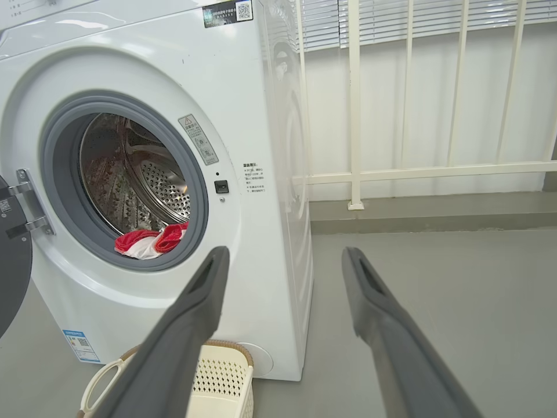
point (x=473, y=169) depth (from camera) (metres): 1.3
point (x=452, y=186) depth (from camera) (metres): 1.5
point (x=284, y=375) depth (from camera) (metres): 0.6
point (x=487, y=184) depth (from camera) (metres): 1.4
